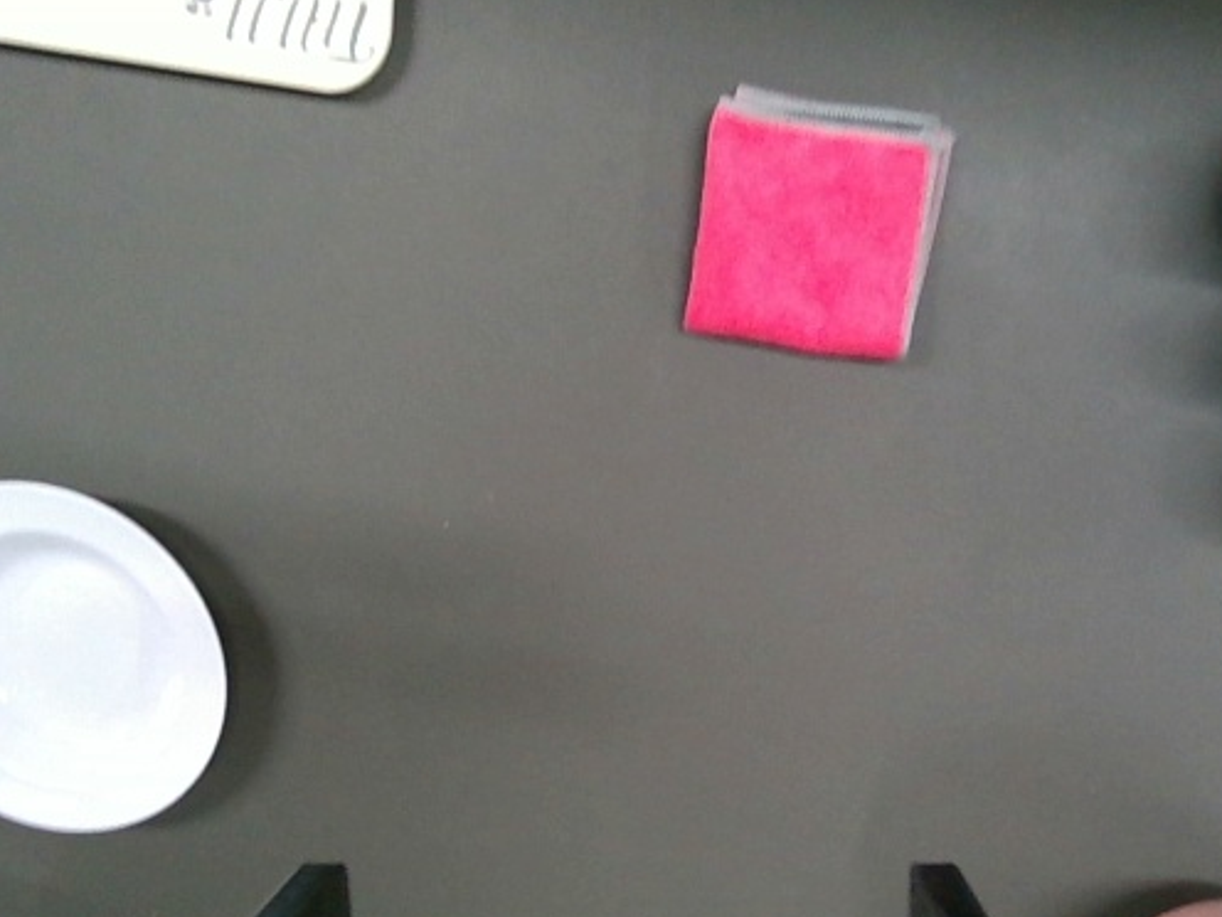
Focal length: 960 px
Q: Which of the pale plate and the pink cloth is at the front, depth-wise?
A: pink cloth
